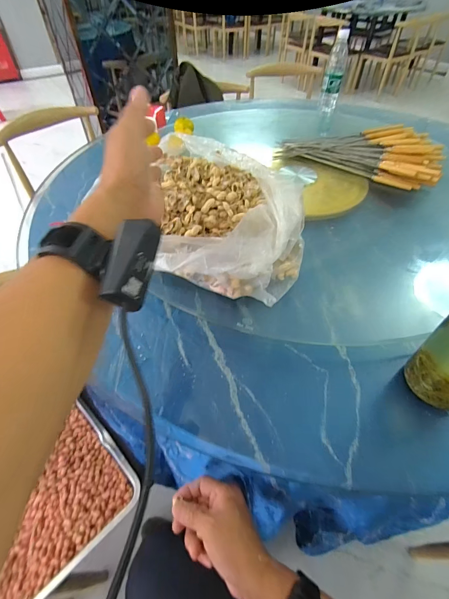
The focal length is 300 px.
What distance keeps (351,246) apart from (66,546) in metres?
0.75

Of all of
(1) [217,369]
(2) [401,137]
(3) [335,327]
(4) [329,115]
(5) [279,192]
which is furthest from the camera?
(4) [329,115]

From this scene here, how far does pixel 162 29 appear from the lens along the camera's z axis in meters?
1.78

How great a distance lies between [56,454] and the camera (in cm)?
59.7

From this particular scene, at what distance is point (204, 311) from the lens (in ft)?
1.64

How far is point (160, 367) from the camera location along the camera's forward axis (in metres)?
0.43

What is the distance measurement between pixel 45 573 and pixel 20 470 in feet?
1.65

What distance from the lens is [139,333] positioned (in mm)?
471

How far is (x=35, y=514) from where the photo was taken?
0.54m

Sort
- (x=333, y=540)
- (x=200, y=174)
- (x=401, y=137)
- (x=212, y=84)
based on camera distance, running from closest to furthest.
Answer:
(x=200, y=174) → (x=333, y=540) → (x=401, y=137) → (x=212, y=84)

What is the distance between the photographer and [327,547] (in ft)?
2.16

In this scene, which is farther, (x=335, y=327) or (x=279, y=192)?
(x=335, y=327)

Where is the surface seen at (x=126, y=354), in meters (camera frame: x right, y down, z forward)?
(-0.145, 0.082, 0.446)

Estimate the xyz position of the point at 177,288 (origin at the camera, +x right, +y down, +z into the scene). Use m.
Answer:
(-0.084, -0.019, 0.533)

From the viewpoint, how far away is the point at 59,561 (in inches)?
20.02

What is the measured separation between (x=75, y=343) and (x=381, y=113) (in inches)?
58.83

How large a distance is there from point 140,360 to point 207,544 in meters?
0.24

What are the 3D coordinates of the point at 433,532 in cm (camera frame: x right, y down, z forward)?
(61.7, 68.8, 88.6)

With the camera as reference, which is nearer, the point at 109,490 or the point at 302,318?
the point at 302,318

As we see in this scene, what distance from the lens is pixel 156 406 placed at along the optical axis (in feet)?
1.30

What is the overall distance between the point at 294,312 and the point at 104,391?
12.38 inches

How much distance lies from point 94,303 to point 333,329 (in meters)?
0.37

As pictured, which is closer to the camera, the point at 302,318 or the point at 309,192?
the point at 302,318
